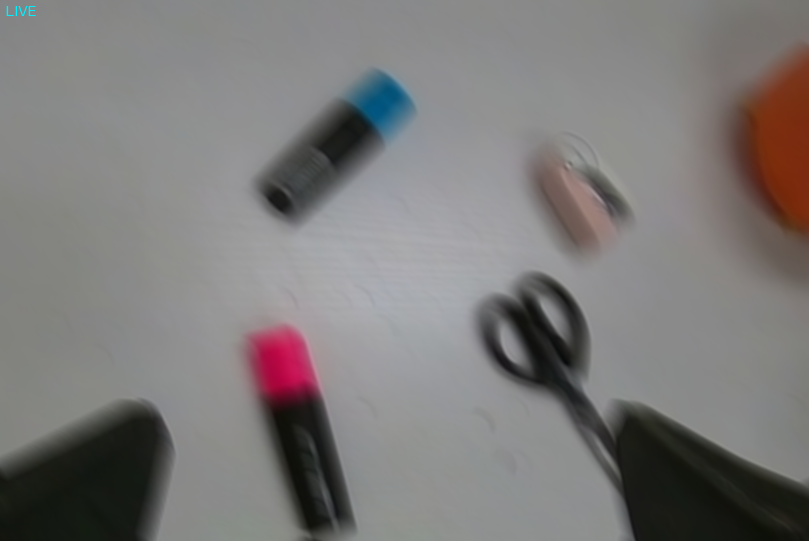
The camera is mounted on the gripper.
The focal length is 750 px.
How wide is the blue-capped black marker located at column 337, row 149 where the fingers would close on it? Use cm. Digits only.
2.6

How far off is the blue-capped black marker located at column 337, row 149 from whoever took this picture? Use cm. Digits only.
41.7

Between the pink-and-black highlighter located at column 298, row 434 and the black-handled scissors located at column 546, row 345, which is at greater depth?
black-handled scissors

